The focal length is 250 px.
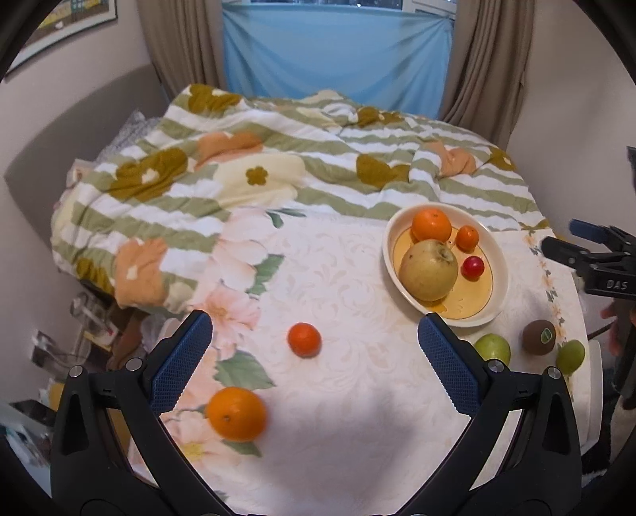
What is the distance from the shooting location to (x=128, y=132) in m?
0.849

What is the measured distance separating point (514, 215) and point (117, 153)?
1.541m

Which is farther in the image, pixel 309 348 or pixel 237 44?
pixel 237 44

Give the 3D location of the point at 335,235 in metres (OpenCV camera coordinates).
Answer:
(0.027, -0.010, 0.352)

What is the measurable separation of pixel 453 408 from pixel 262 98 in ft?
4.731

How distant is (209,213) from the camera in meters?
0.651

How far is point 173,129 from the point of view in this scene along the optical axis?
81.2 cm

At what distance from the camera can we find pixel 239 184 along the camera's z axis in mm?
679

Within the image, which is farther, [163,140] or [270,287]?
[163,140]

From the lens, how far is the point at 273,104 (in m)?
1.089

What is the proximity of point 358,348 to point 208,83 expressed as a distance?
59.32 inches

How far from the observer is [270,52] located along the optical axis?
3.593ft

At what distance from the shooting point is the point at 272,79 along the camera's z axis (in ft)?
4.048

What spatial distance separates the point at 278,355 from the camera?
246 mm

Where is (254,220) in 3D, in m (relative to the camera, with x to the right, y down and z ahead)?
(-0.096, -0.035, 0.371)

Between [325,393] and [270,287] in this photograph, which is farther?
[270,287]

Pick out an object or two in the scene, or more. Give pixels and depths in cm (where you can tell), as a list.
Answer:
- small mandarin (305, 340): 23.0 cm
- table (342, 285): 30.2 cm
- striped flowered duvet (247, 166): 69.8 cm
- kiwi (538, 337)
- cream bowl (499, 254): 29.4 cm

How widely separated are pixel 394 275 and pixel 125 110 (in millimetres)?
1447
